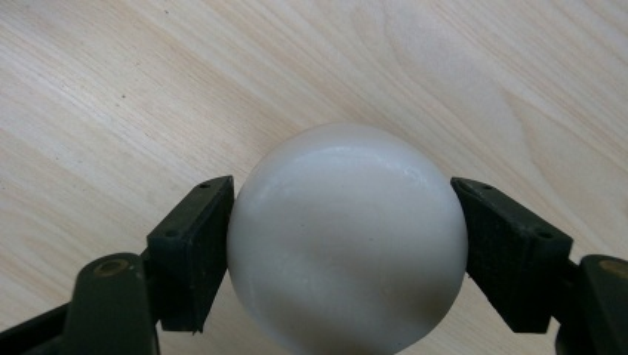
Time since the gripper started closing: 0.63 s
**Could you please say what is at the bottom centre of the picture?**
A smooth, round, whitish object

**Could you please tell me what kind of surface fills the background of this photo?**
It is a light surface with a wood-grain pattern.

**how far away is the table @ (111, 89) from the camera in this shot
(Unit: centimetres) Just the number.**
14.5

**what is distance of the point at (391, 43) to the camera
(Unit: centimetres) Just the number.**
14.2

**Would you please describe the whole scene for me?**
Two black gripper fingers come in from the lower left and lower right, on either side of a smooth, round, whitish object. Behind them is a pale wood-grain surface with a few tiny dark specks. Nothing else is in view.

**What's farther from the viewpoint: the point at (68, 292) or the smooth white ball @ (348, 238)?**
point at (68, 292)

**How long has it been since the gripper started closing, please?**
0.63 s

